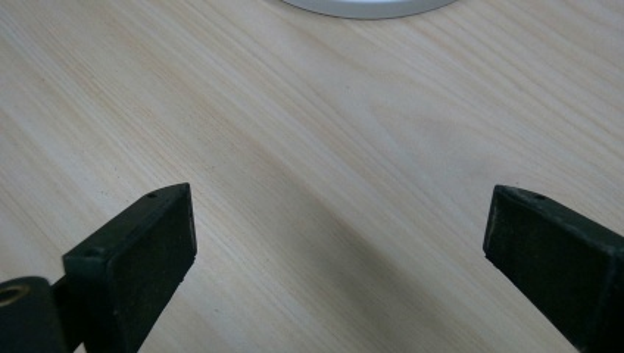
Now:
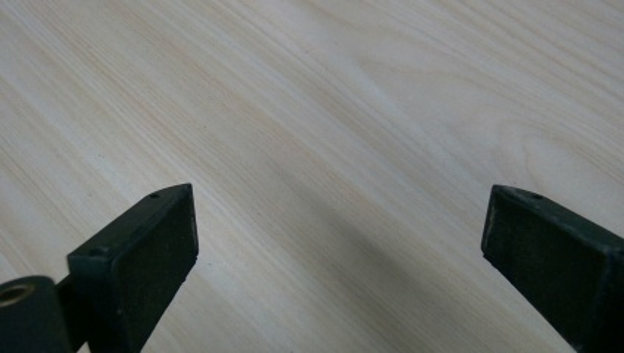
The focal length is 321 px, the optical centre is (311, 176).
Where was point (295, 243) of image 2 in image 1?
[303, 290]
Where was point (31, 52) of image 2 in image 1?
[30, 79]
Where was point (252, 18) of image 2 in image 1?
[263, 56]
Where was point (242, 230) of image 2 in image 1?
[249, 275]
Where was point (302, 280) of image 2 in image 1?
[310, 328]
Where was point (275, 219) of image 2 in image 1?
[284, 266]
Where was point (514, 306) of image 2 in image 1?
out of view
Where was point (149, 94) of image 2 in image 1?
[155, 130]
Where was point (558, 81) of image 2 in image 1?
[562, 136]
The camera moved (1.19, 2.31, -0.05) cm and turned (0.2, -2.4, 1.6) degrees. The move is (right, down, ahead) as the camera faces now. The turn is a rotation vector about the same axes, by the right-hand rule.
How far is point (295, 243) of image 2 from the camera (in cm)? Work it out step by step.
In image 1: (303, 290)
Lens distortion: small
Corrected for the turn = (303, 290) rotated by (-0.2, 2.4, -1.6) degrees = (320, 291)
Disparity in y = 291 - 243 = 48 px
Pixels from centre = 291 - 176 = 115 px
Depth = (focal length * move down - pixels from centre * move ahead) / disparity = (321 * 2.31 - 115 * (-0.05)) / 48 = (741.51 - (-5.75)) / 48 = 747.26 / 48 = 15.6 cm
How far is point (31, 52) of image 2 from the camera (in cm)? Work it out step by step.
In image 1: (30, 79)
Lens distortion: small
Corrected for the turn = (30, 79) rotated by (-0.2, 2.4, -1.6) degrees = (51, 91)
Disparity in y = 91 - 52 = 39 px
Pixels from centre = 91 - 176 = -85 px
Depth = (focal length * move down - pixels from centre * move ahead) / disparity = (321 * 2.31 - (-85) * (-0.05)) / 39 = (741.51 - 4.25) / 39 = 737.26 / 39 = 18.9 cm
